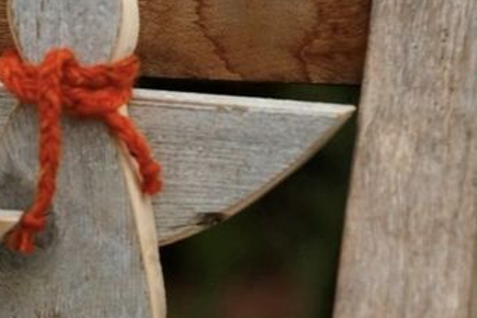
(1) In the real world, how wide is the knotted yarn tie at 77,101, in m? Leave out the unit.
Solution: 0.061
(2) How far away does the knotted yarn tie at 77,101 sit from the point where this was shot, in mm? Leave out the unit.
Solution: 1450
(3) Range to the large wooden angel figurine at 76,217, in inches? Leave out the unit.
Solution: 57.9
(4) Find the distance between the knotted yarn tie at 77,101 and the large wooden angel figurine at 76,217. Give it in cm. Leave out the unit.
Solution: 5.7
